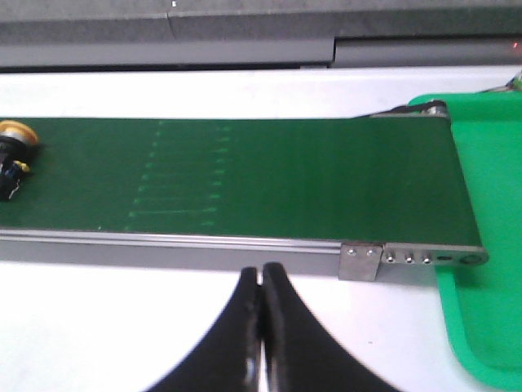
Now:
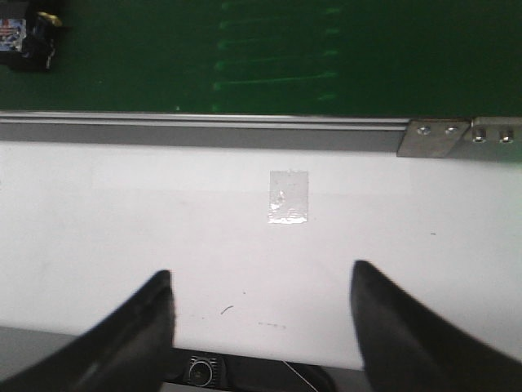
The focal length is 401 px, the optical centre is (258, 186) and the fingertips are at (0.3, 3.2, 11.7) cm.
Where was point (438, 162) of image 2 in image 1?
[370, 285]
